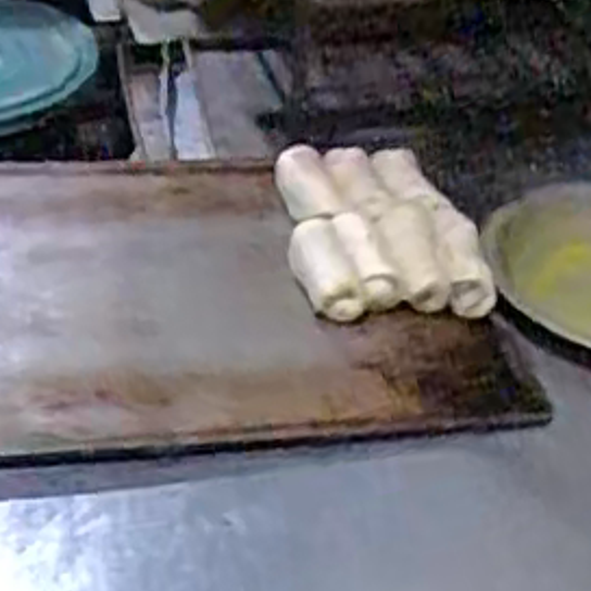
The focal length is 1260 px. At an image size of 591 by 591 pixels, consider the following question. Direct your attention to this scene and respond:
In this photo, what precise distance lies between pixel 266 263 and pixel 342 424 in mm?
167

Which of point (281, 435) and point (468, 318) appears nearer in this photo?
point (281, 435)

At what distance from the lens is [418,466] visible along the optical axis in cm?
80.7

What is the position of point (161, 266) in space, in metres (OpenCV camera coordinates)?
(-0.099, -0.022, 0.928)

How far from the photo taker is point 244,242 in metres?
0.96

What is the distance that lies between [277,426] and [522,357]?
18.7 cm

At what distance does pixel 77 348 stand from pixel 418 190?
29.9 centimetres

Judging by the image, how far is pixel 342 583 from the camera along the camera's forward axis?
730mm

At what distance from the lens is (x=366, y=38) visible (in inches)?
47.03

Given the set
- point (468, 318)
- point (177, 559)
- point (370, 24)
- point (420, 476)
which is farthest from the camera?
point (370, 24)

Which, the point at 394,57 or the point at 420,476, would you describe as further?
the point at 394,57

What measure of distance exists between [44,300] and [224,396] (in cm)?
17.0

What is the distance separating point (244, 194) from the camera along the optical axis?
1.01m

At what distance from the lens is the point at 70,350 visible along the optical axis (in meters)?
0.85

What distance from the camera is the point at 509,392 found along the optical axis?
85.7 cm

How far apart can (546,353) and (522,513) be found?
144mm

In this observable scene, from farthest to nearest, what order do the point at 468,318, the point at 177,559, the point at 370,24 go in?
1. the point at 370,24
2. the point at 468,318
3. the point at 177,559

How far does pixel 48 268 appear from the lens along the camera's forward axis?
0.93 metres

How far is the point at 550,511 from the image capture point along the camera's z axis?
2.583 feet

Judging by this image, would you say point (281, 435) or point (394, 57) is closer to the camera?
point (281, 435)

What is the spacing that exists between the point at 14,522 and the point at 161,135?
691 millimetres

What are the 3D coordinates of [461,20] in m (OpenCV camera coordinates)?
(0.147, -0.246, 1.152)

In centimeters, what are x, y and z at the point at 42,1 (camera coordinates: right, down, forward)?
(-37.4, -43.6, 184.2)
